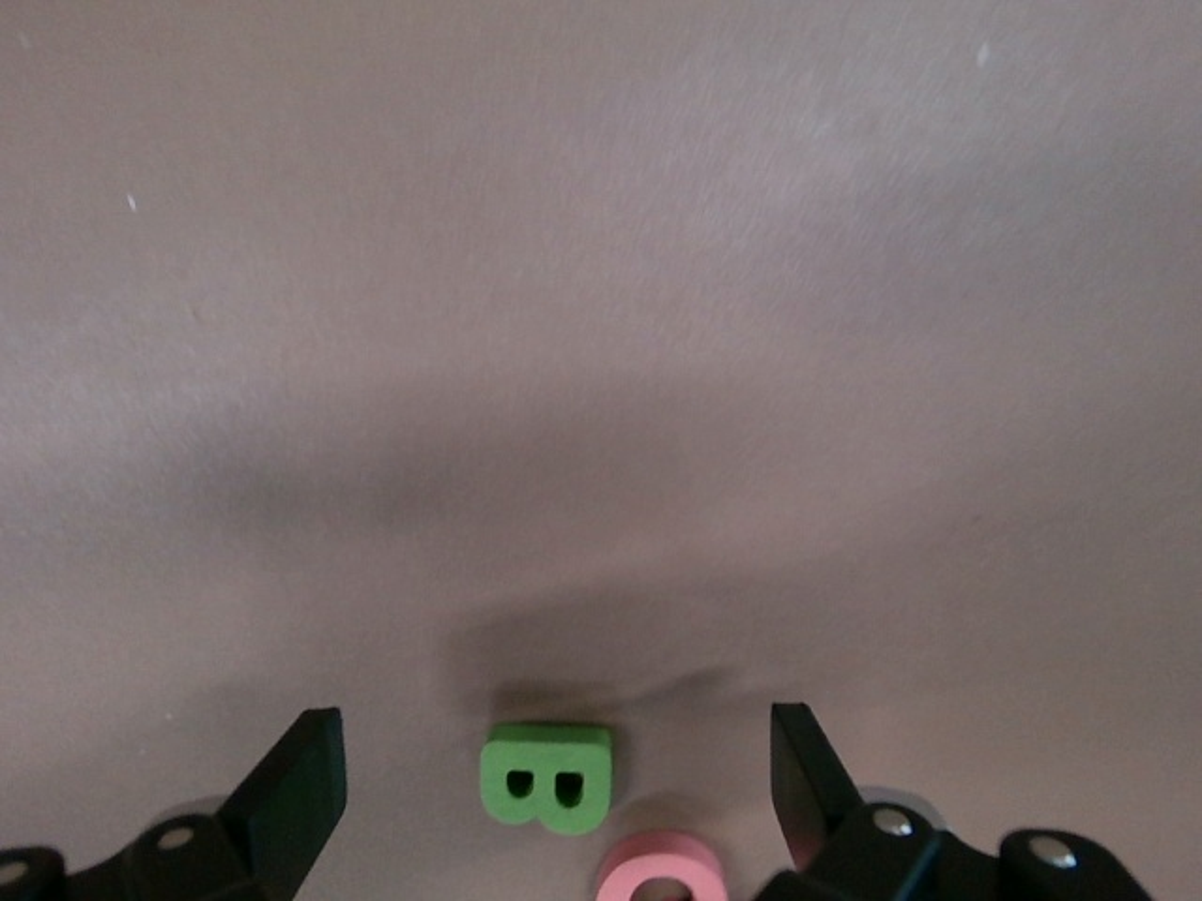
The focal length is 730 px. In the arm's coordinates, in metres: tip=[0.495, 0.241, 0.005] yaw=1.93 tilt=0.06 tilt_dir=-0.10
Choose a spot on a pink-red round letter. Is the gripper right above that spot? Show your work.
Pink-red round letter: at (662, 871)
Spot straight below the gripper: (561, 691)
Error right in the picture ≈ 0.024 m
Error up in the picture ≈ -0.044 m
Picture right, in the arm's axes = (cos(yaw), sin(yaw)) = (cos(1.93), sin(1.93)) = (-0.352, 0.936)
Picture up, in the arm's axes = (-sin(yaw), cos(yaw)) = (-0.936, -0.352)
Move = error right * picture right + error up * picture up = 0.024 * (-0.352, 0.936) + (-0.044) * (-0.936, -0.352) = (0.033, 0.038) m
New position = tip + move = (0.495, 0.241) + (0.033, 0.038) = (0.528, 0.279) m
Distance to move = sqrt(0.033^2 + 0.038^2) = 0.050 m
Lined up (within 0.02 m)? 0.050 >= 0.02, so no
